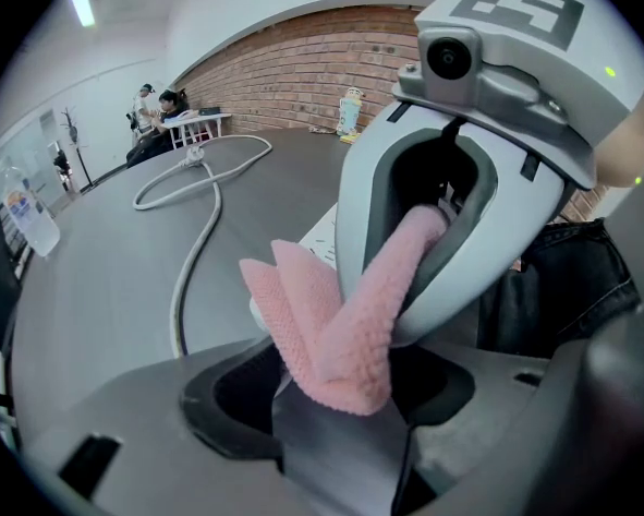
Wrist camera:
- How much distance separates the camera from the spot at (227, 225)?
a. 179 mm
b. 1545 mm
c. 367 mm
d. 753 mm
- a.
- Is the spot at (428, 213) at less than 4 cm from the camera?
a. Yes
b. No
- b.
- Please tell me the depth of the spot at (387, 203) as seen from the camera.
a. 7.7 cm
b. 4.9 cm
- a.
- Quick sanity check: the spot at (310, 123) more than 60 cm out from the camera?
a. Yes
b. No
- a.
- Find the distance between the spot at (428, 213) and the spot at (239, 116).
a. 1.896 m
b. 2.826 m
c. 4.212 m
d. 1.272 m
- a.
